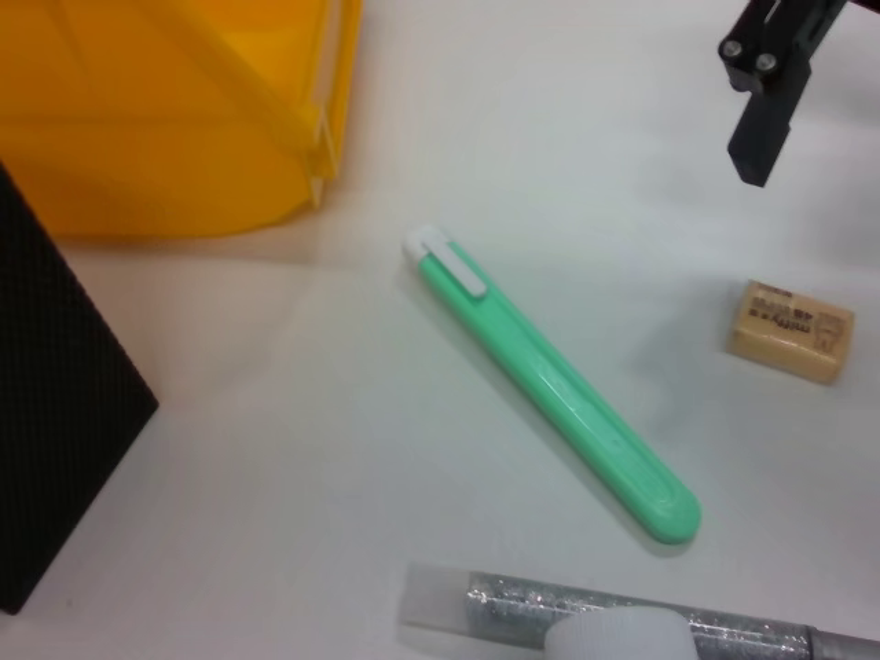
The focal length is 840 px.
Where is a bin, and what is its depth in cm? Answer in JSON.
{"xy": [160, 117], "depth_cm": 24.4}
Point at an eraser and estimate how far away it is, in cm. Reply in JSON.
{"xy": [787, 330], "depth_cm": 25.2}
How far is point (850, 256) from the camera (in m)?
0.283
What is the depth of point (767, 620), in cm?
20.6
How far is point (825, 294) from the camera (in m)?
0.274
